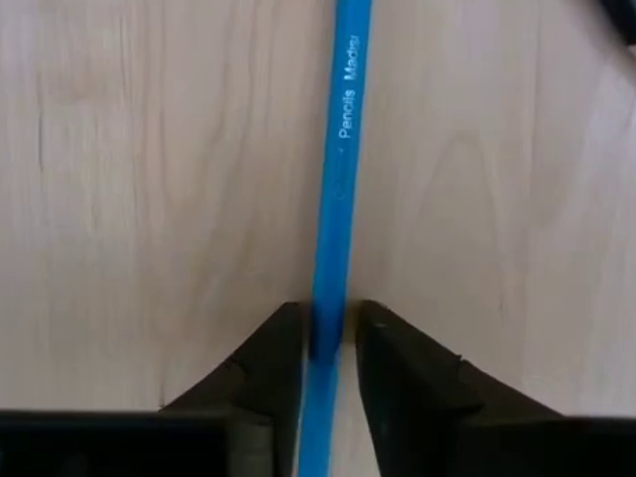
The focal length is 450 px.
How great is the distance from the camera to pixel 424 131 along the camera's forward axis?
87 mm

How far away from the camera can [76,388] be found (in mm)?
86

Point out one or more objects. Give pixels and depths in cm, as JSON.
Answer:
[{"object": "blue pencil", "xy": [343, 151], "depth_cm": 8.7}]

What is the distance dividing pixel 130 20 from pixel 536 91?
0.249 feet

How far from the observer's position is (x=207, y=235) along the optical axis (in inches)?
3.33

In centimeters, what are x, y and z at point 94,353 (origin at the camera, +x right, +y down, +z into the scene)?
(-4.4, 2.3, 8.5)

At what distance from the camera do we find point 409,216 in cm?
9.0

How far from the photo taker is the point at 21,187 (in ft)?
0.257

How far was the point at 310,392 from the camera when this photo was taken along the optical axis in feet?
0.311

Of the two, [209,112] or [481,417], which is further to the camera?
[209,112]

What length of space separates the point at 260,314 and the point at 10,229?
5.0 centimetres

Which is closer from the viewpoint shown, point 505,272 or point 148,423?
point 148,423

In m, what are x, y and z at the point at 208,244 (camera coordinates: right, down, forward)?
(-0.021, 0.001, 0.085)

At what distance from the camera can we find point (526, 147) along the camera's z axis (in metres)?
0.090

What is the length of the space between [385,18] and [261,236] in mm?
47

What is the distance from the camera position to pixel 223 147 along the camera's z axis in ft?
0.269

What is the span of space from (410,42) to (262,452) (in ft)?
0.241
